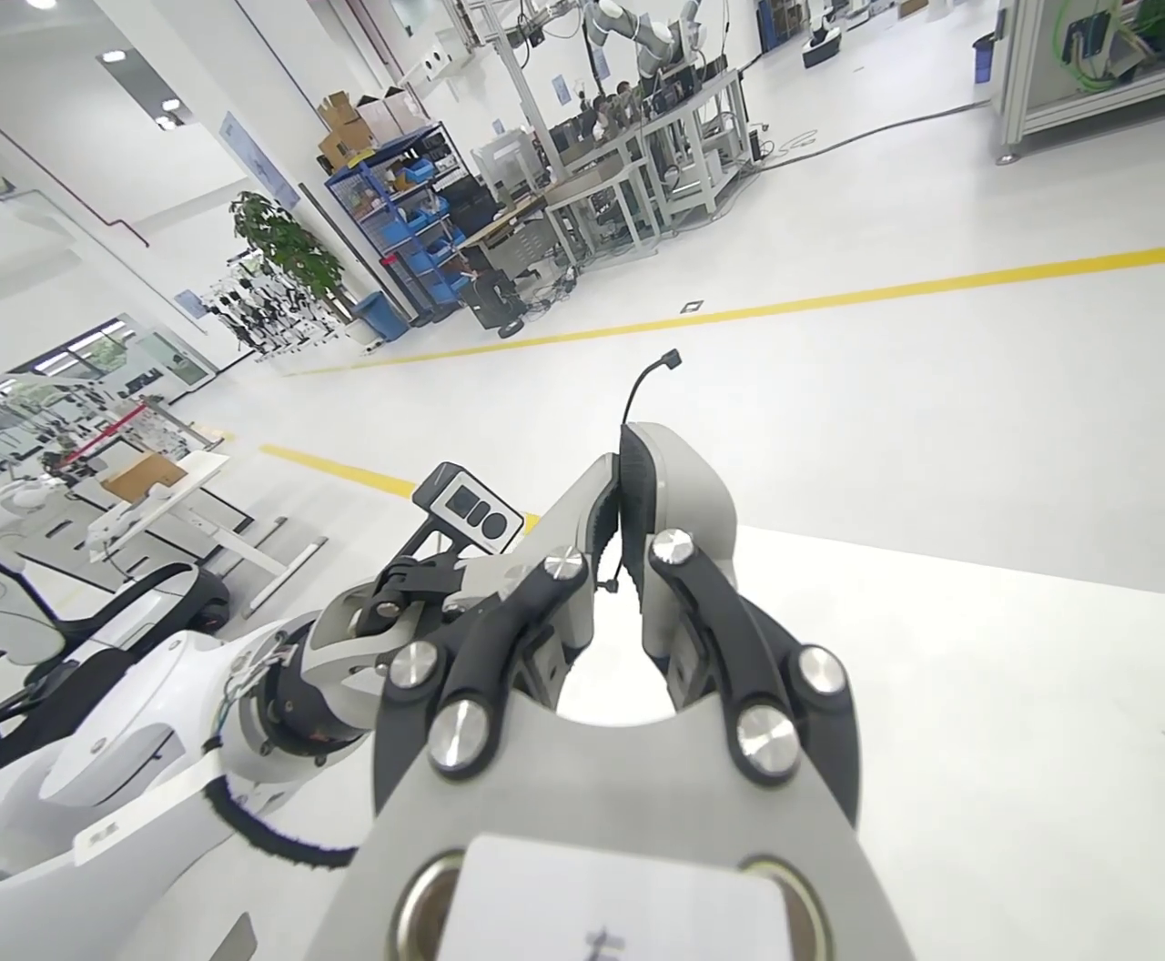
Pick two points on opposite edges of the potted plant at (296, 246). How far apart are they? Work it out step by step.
Physical size ≈ 50.9 cm
Edges: (280, 268), (309, 232)
Apparent size = √((309 - 280)² + (268 - 232)²) = 46 px
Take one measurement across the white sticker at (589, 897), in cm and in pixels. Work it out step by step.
Physical size ≈ 3.6 cm
Edges: (454, 897), (782, 897)
Apparent size = 782 - 454 = 328 px
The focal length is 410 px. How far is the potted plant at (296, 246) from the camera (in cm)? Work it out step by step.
Depth = focal length · physical size / apparent size = 410 · 50.9 / 46 = 453.7 cm
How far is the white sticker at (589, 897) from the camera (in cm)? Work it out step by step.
Depth = focal length · physical size / apparent size = 410 · 3.6 / 328 = 4.5 cm
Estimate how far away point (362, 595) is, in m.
0.182
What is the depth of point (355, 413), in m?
3.681
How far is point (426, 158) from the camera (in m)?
4.310
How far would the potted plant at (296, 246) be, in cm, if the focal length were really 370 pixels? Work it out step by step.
Depth = focal length · physical size / apparent size = 370 · 50.9 / 46 = 409.4 cm
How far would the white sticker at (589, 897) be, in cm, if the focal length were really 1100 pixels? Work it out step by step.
Depth = focal length · physical size / apparent size = 1100 · 3.6 / 328 = 12.1 cm
